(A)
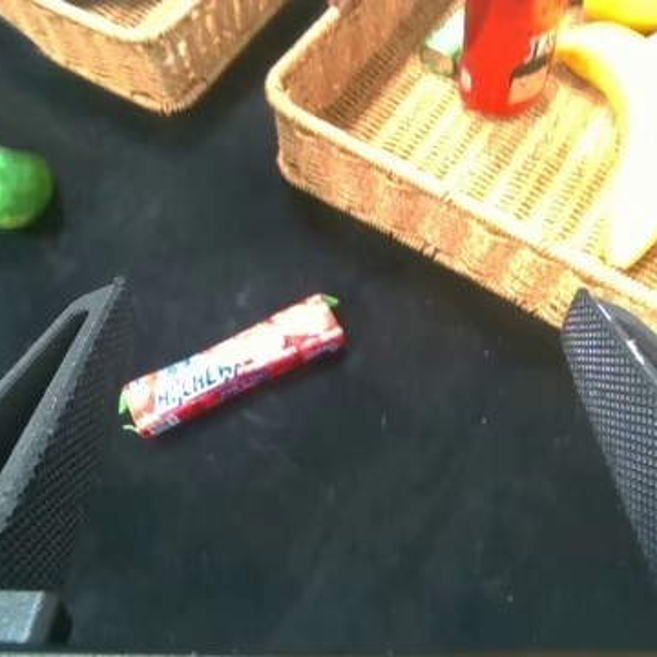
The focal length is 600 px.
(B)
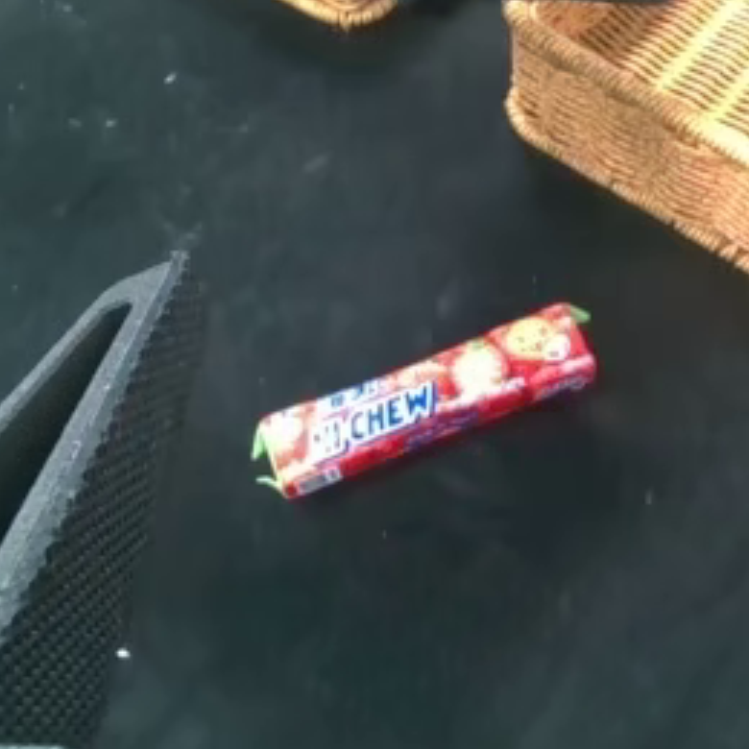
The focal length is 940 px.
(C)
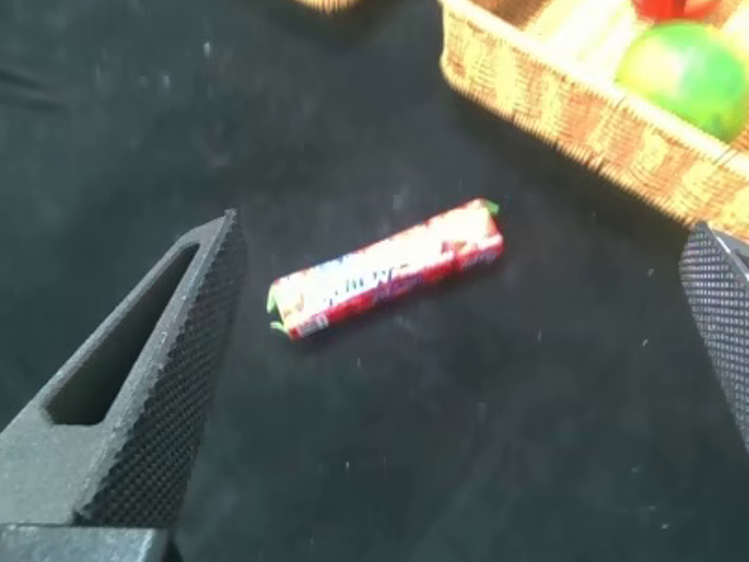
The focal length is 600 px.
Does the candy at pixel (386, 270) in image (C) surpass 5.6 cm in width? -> No.
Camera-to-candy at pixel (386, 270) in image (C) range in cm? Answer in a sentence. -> The candy at pixel (386, 270) in image (C) is at a depth of 32.4 cm.
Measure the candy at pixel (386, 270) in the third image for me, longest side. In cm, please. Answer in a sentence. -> Physically, the candy at pixel (386, 270) in the third image is about 13.1 cm in length.
